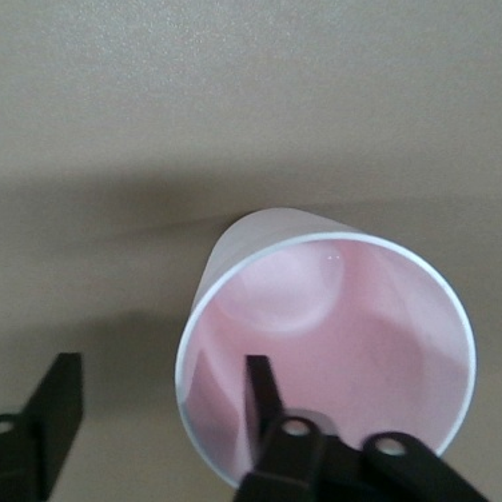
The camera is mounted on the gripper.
If I wanted my jaws lined up with the pink cup at (361, 327), how far would I slide sideways (inches)?
=> It comes to 2.7 in right.
Camera frame question: should the TCP go up or down to point at the pink cup at (361, 327)?
=> Go up to aim at the pink cup at (361, 327).
For this image, determine the depth of the pink cup at (361, 327). Report lengths in inches.
=> I'd estimate 7.2 in.
